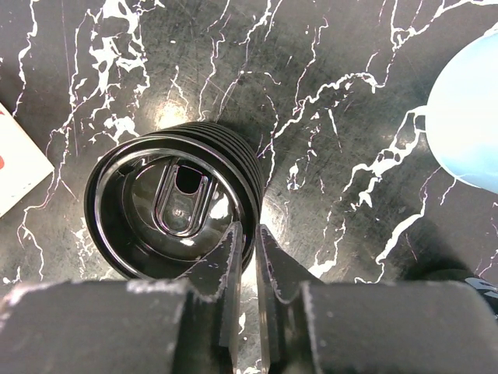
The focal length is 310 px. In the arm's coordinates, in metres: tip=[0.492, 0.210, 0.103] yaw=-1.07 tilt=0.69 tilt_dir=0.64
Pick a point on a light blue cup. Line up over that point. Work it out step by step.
Light blue cup: pixel (462, 104)
Where the gripper would land: (248, 229)
Offset right in the picture ≈ 0.117 m
Offset up in the picture ≈ 0.061 m
Picture right, in the arm's axes = (cos(yaw), sin(yaw)) = (cos(-1.07), sin(-1.07)) = (0.480, -0.877)
Picture up, in the arm's axes = (-sin(yaw), cos(yaw)) = (0.877, 0.480)
Move = offset right · picture right + offset up · picture up = 0.117 · (0.480, -0.877) + 0.061 · (0.877, 0.480) = (0.110, -0.073) m
Goal = tip + move = (0.492, 0.210) + (0.110, -0.073) = (0.602, 0.137) m
Distance to move = √(0.110² + (-0.073)²) = 0.132 m
Lined up before the move (within 0.02 m)? 0.132 ≥ 0.02, so no
